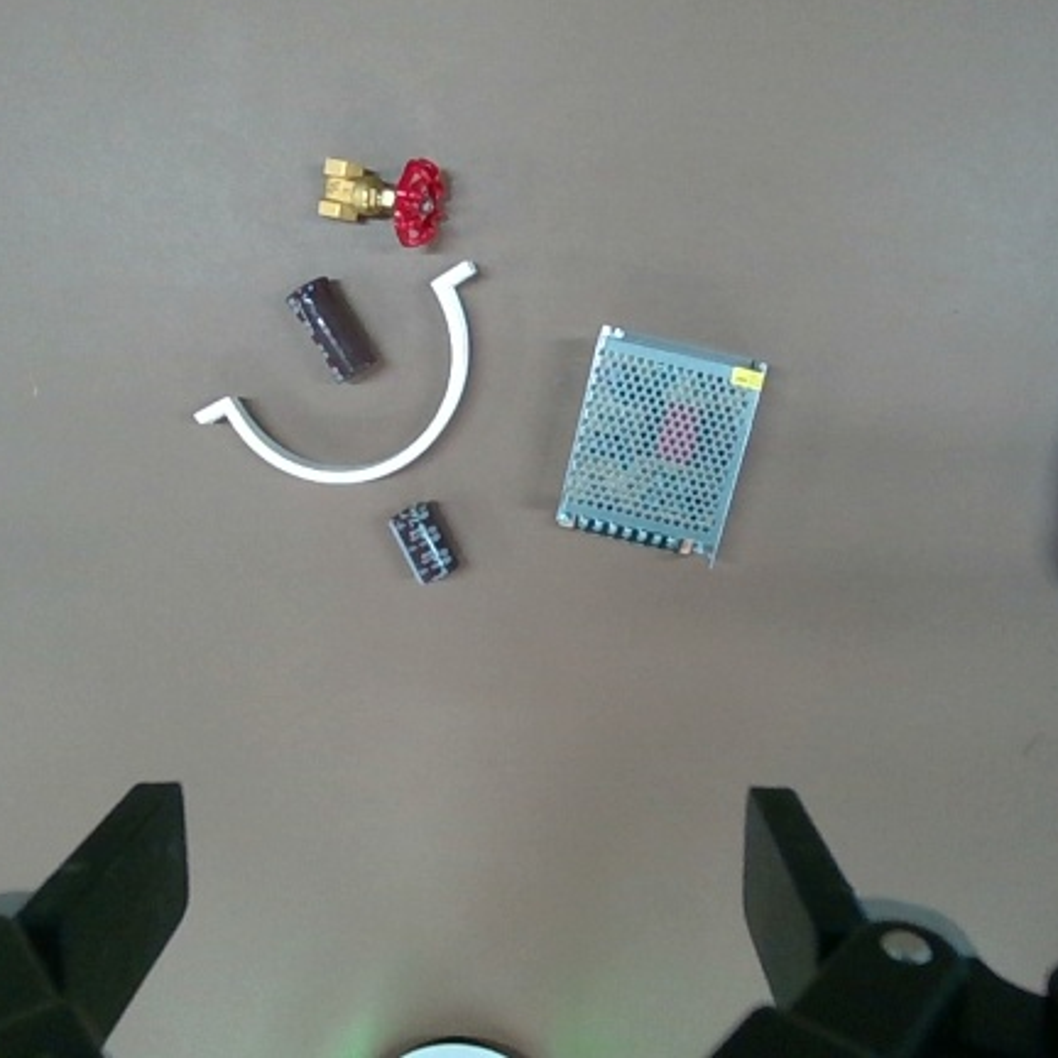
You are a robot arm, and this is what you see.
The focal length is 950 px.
1. For the white arc bracket to end up at the perforated metal box at <667, 420>, does it shift right or left?
A: right
B: left
A
2. Is the width of the perforated metal box at <667, 420> smaller than 2.5 inches?
A: Yes
B: No
B
